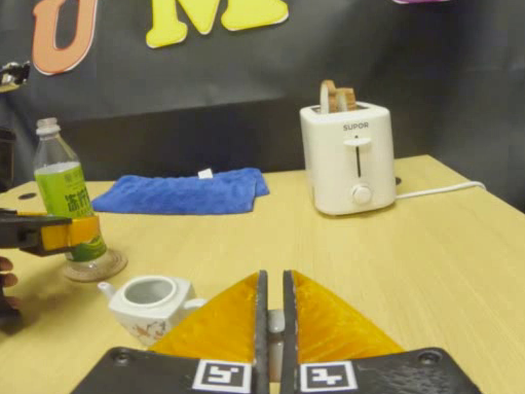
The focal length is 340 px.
Determine the physical width of the white toaster. In centimetres, please. Number only.

13.0

